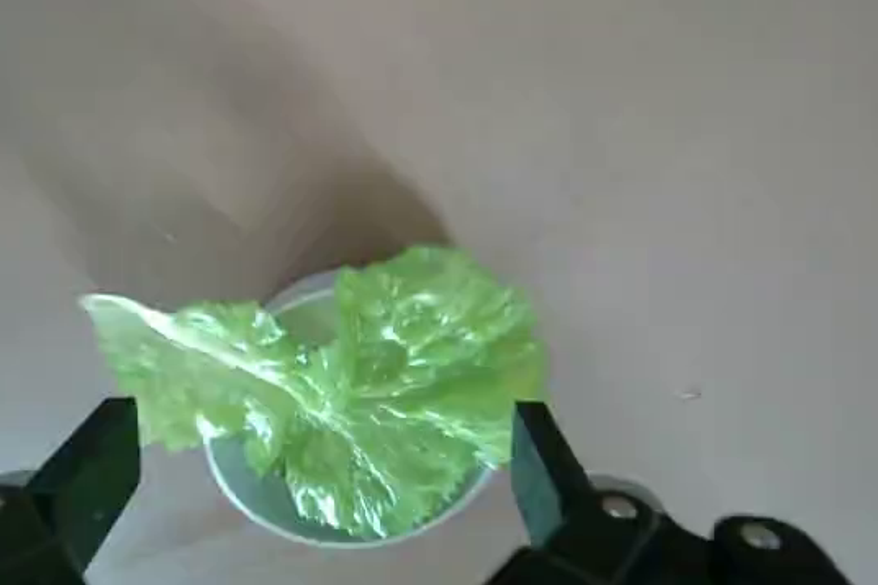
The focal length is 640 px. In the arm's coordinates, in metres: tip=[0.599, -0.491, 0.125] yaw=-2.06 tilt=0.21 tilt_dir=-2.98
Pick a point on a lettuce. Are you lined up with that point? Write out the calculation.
Lettuce: at (344, 376)
Where the gripper would land: (311, 237)
Offset right in the image ≈ 0.008 m
Offset up in the image ≈ -0.024 m
Image right, in the arm's axes = (cos(yaw), sin(yaw)) = (cos(-2.06), sin(-2.06)) = (-0.470, -0.883)
Image up, in the arm's axes = (-sin(yaw), cos(yaw)) = (0.883, -0.470)
Move = offset right · image right + offset up · image up = 0.008 · (-0.470, -0.883) + (-0.024) · (0.883, -0.470) = (-0.025, 0.004) m
New position = tip + move = (0.599, -0.491) + (-0.025, 0.004) = (0.574, -0.487) m
Length of the move = √((-0.025)² + 0.004²) = 0.025 m
Lined up (within 0.02 m)? 0.025 ≥ 0.02, so no
